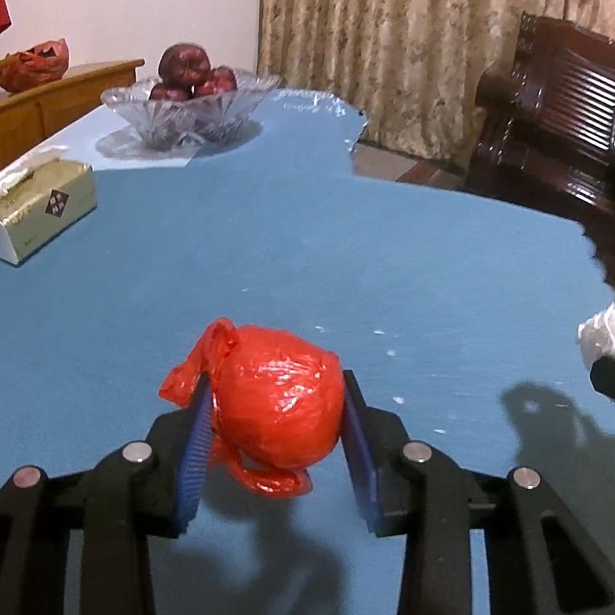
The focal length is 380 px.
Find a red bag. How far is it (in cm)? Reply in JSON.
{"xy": [276, 385], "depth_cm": 10.4}
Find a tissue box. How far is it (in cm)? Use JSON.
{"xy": [52, 194], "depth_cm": 30.0}
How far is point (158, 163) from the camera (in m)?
0.467
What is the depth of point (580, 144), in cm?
115.9
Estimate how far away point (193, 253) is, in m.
0.307
